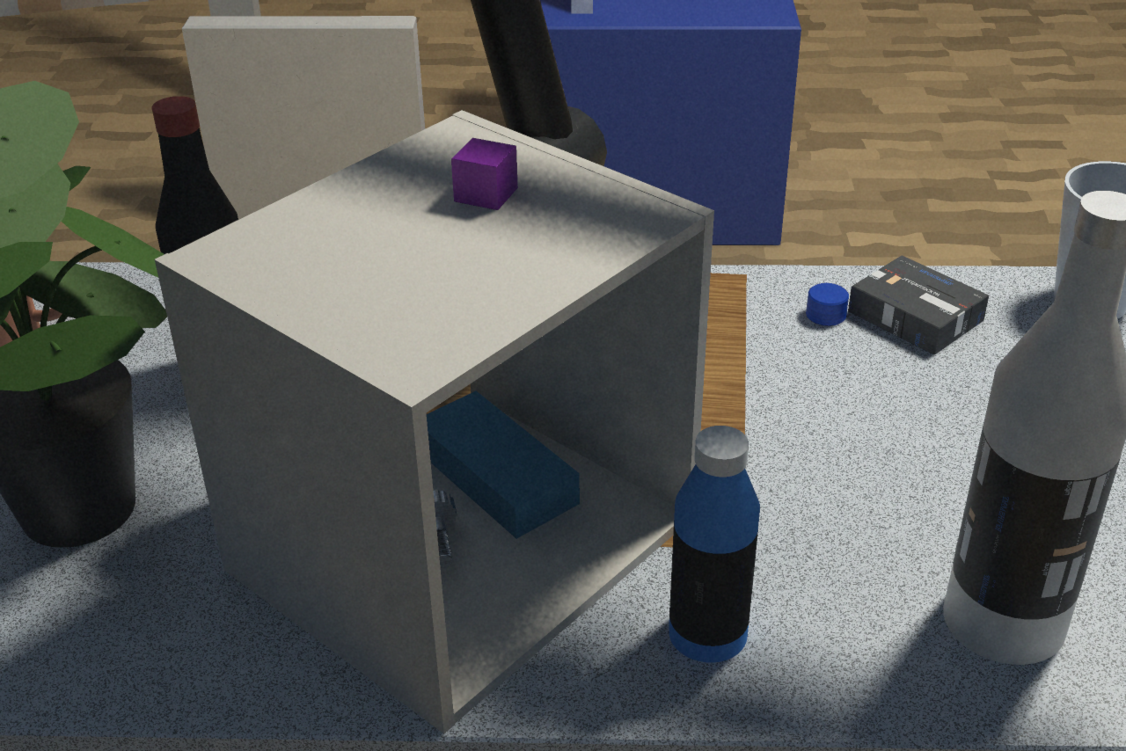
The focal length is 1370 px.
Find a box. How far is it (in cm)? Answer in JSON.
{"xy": [917, 304], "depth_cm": 111.2}
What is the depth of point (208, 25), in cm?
250.6
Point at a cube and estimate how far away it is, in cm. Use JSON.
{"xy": [485, 173], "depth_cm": 79.8}
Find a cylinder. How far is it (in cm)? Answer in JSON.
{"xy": [827, 304], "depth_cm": 112.3}
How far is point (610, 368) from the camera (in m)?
0.924
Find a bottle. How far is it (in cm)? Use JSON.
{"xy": [1046, 457], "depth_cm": 74.7}
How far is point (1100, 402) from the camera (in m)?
0.728
